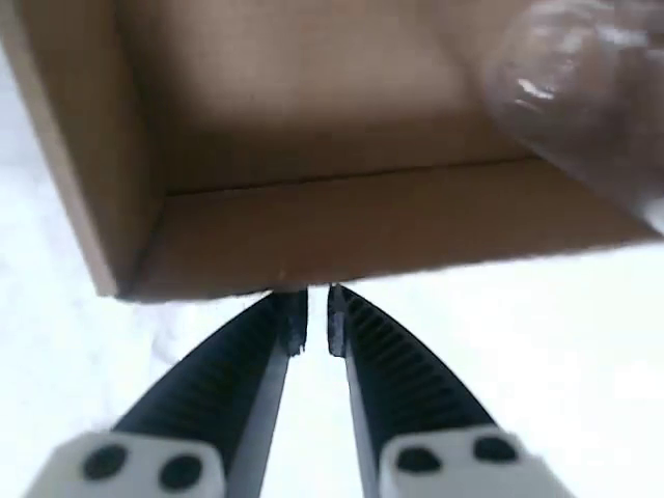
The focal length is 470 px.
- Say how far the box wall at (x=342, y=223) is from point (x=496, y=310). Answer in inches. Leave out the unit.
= 3.2
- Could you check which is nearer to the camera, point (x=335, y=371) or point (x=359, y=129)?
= point (x=359, y=129)
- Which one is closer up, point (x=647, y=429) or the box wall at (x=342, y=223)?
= box wall at (x=342, y=223)
